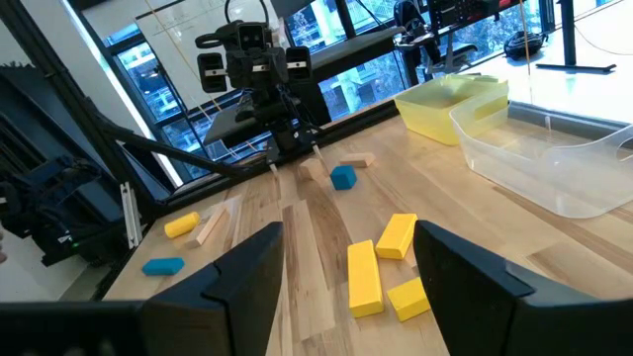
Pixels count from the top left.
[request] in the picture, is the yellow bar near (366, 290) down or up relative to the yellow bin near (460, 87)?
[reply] down
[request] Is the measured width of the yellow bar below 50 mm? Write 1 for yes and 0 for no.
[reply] 1
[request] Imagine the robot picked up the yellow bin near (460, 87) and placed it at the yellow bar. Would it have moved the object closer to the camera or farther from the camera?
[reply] closer
